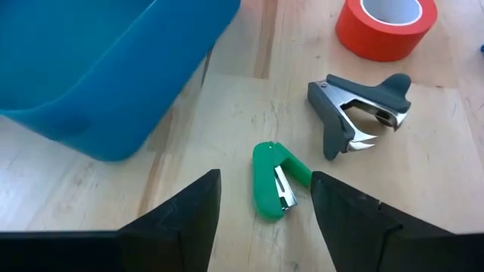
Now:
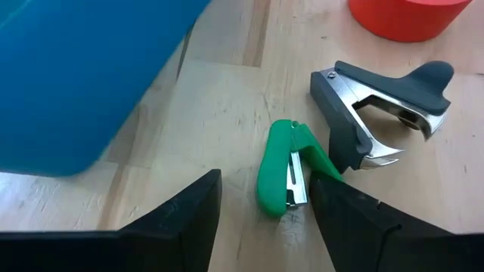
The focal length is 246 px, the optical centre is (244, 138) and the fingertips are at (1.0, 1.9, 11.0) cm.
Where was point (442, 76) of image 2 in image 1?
[403, 84]
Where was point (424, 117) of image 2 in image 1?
[393, 114]
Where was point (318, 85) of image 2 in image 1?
[314, 92]
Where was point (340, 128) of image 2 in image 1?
[331, 123]
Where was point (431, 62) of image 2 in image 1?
[395, 74]
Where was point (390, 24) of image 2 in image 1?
[368, 48]
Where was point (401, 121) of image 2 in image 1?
[378, 119]
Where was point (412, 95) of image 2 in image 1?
[384, 99]
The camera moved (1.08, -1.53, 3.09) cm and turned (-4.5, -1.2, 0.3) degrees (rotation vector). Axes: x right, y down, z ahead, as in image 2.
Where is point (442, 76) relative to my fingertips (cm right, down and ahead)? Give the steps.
Match in image 1: (403, 84)
Lens distortion: small
With the camera's turn undone = (403, 84) rotated by (4.5, 1.2, -0.3) degrees = (414, 62)
Disparity in x = 414 - 442 = -28 px
Pixels from centre = 414 - 244 = 170 px
Depth = (focal length × move right - pixels from centre × move ahead) / disparity = (246 × 1.08 - 170 × 3.09) / (-28) = (265.68 - 525.3) / (-28) = -259.62 / (-28) = 9.3 cm
Right of the camera ≈ 7.6 cm
Down from the camera ≈ -2.4 cm
From the fingertips = (right, down, depth) - fingertips = (7.6, -2.4, 9.3) - (1.0, 1.9, 11.0) = (6.6, -4.3, -1.7) cm
Between the fingers? no
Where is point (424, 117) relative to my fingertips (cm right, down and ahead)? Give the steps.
Match in image 1: (393, 114)
Lens distortion: small
With the camera's turn undone = (393, 114) rotated by (4.5, 1.2, -0.3) degrees = (402, 93)
Disparity in y = 93 - 117 = -24 px
Pixels from centre = 93 - 138 = -45 px
Depth = (focal length × move down - pixels from centre × move ahead) / disparity = (246 × (-1.53) - (-45) × 3.09) / (-24) = (-376.38 - (-139.05)) / (-24) = -237.33 / (-24) = 9.9 cm
Right of the camera ≈ 7.4 cm
Down from the camera ≈ -0.9 cm
From the fingertips = (right, down, depth) - fingertips = (7.4, -0.9, 9.9) - (1.0, 1.9, 11.0) = (6.4, -2.8, -1.1) cm
Between the fingers? no
